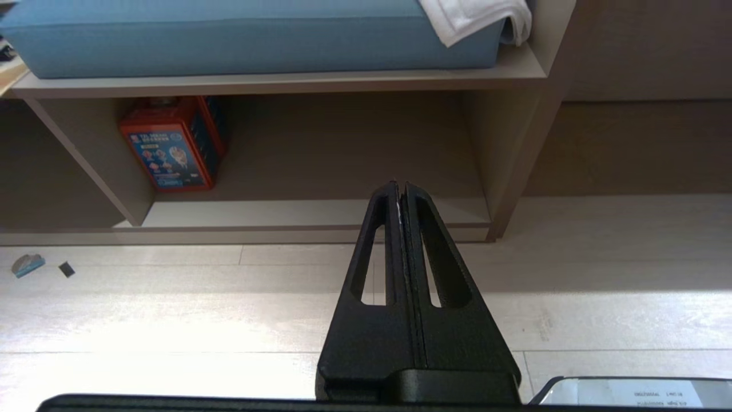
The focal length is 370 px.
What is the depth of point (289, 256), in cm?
85.4
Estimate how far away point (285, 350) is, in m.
0.719
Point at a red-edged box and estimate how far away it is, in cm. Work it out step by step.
Location: (163, 127)
Endpoints: (137, 158), (208, 130)
Span in pixels = √((208 − 137)² + (158 − 130)²) = 76 px
True span ≈ 15.9 cm
Distance from the camera = focal length × true span ÷ span in pixels = 370 × 15.9 ÷ 76 = 77.4 cm
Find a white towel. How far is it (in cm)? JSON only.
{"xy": [458, 16], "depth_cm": 49.3}
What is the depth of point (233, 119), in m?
1.039
